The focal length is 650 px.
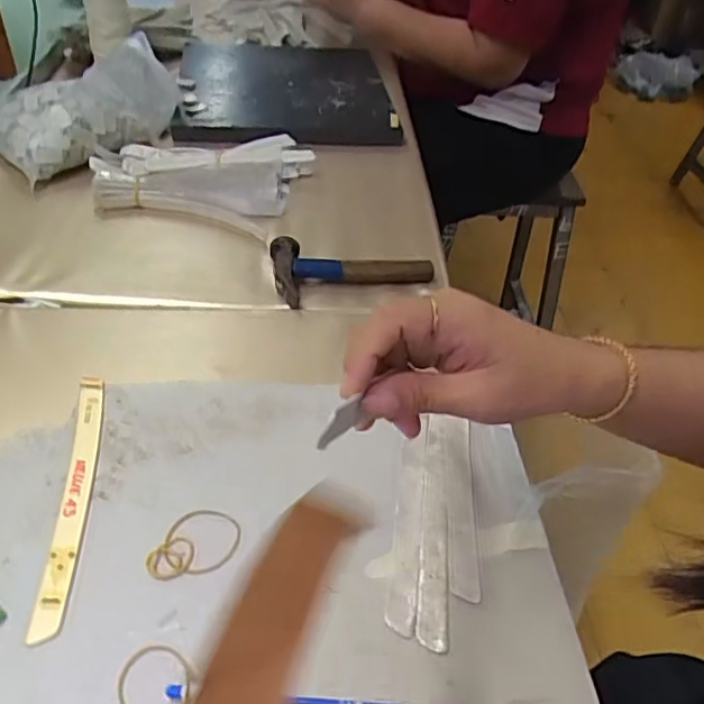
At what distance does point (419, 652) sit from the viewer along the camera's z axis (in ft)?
1.25

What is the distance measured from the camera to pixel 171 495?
0.45 m

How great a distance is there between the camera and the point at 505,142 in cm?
107.7

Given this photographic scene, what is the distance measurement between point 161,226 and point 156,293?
0.384 ft

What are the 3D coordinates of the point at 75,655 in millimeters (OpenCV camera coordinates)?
(-156, 171, 365)

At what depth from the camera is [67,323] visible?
1.846ft

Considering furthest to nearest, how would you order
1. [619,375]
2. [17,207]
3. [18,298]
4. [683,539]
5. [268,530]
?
1. [17,207]
2. [18,298]
3. [268,530]
4. [619,375]
5. [683,539]

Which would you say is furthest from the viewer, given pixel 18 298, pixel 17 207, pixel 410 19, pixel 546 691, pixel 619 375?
pixel 410 19

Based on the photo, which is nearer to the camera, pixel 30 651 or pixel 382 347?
pixel 382 347

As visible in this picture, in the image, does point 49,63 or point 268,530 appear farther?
point 49,63

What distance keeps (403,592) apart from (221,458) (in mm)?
161

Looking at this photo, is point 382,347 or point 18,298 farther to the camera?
point 18,298

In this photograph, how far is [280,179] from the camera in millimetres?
755

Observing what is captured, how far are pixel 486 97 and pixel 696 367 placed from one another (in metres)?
0.80

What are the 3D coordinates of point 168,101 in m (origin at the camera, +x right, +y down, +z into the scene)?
(-0.230, -0.315, 0.806)

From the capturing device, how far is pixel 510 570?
0.42 m

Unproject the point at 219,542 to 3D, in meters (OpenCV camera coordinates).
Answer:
(-0.086, 0.124, 0.422)

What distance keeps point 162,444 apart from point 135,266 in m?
0.21

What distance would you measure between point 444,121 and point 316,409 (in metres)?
0.68

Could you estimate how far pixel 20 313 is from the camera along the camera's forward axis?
56.6 cm

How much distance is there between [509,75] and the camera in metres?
1.01

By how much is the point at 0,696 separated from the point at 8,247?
43.1 cm

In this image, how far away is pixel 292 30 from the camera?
1098mm
